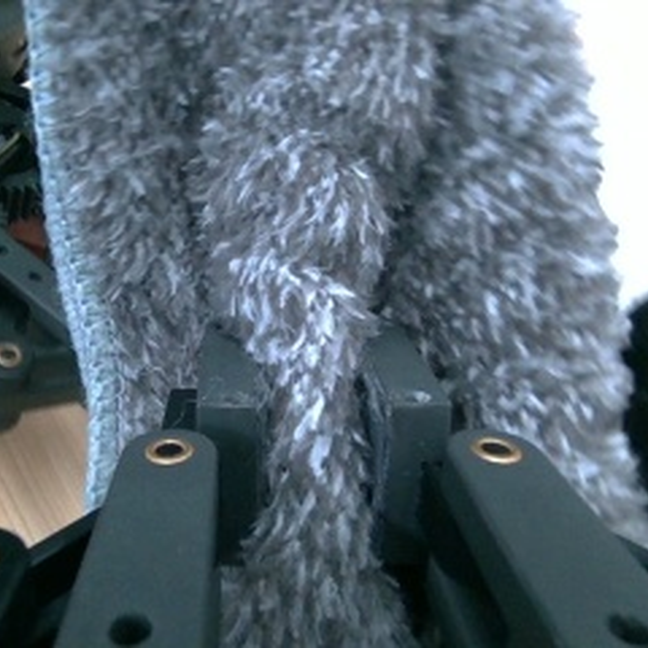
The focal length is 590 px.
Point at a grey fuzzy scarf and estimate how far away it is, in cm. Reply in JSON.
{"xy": [328, 203], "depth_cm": 8.9}
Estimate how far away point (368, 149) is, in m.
0.085
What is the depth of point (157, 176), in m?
0.087
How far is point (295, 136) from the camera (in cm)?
10.4
